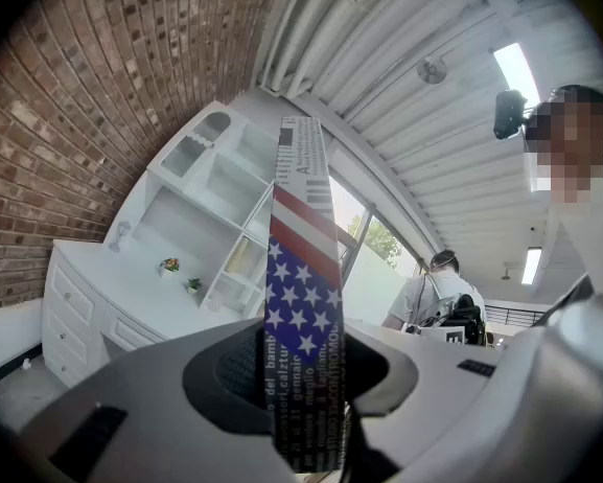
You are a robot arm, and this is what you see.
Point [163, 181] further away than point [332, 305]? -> yes
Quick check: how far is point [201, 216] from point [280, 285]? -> 1.188 metres
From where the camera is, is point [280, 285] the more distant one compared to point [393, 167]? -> no
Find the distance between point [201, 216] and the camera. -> 1.016 metres
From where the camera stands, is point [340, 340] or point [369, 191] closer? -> point [340, 340]
